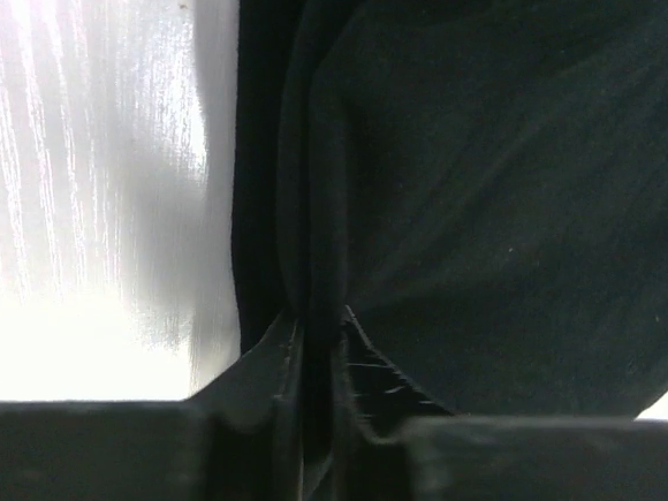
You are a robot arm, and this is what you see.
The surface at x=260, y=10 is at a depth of 10.4 centimeters.
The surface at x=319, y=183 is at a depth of 12.8 centimeters.
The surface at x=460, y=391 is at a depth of 20.1 centimeters.
